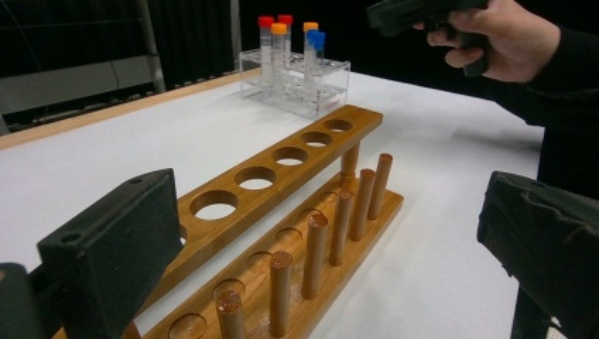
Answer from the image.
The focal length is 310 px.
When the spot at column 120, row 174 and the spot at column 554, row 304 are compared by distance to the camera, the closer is the spot at column 554, row 304.
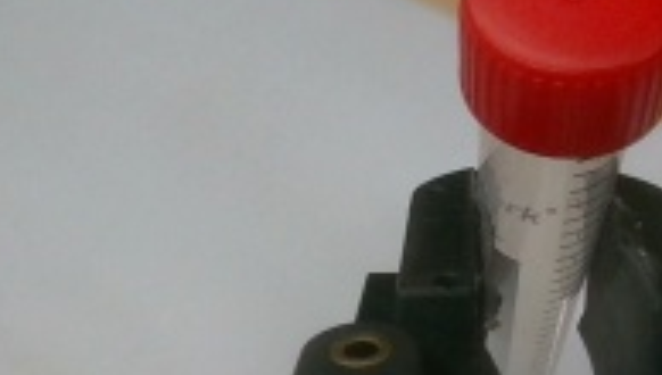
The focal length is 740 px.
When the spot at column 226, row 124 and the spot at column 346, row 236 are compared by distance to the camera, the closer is the spot at column 346, row 236.
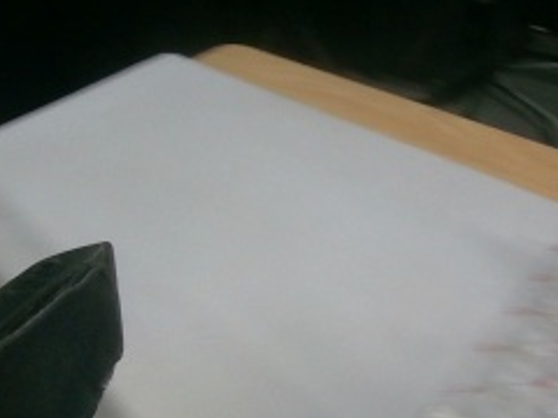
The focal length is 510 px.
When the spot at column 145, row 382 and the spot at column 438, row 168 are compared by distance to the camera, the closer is the spot at column 145, row 382.
